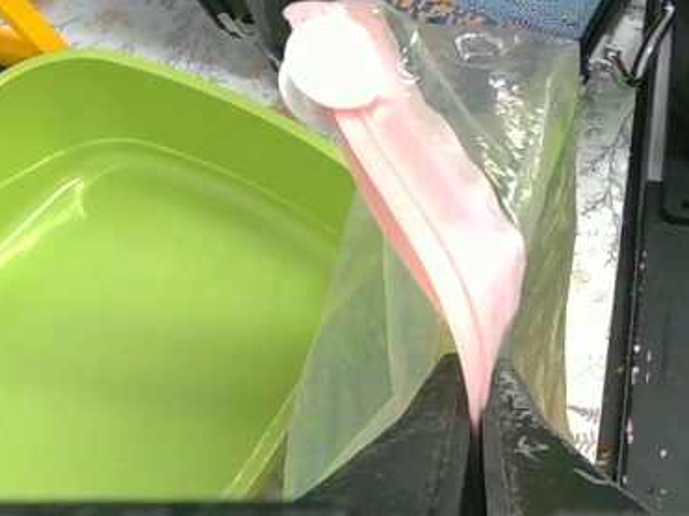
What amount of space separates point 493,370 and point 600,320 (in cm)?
37.8

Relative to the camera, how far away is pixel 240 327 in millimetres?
496

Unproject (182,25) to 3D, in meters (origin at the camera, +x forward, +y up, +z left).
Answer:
(0.638, 0.176, 0.118)

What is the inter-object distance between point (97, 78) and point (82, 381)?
0.608 feet

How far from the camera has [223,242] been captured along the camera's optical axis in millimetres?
529

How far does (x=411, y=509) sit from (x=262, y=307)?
0.426 meters

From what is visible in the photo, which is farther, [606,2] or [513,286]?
[606,2]

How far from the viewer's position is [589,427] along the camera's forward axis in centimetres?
43.5

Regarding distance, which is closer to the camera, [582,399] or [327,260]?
[582,399]

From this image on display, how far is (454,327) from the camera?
0.109 meters

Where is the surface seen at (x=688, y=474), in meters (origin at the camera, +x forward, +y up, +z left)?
(0.411, -0.119, -0.188)

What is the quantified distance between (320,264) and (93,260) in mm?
142

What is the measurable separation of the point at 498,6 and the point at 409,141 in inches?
19.15

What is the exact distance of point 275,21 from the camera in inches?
6.04

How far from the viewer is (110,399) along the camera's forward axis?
1.587ft

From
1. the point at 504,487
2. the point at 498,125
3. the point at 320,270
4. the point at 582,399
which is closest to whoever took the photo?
the point at 504,487

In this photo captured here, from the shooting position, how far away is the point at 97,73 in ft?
1.720

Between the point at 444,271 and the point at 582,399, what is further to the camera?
the point at 582,399

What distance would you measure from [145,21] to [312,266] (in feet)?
0.867

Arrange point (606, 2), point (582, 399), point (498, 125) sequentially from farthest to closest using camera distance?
point (606, 2) → point (582, 399) → point (498, 125)

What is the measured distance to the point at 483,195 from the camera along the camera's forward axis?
118 millimetres

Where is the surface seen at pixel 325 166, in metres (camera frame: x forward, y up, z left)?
(0.465, 0.052, 0.009)

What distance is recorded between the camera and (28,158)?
548 mm
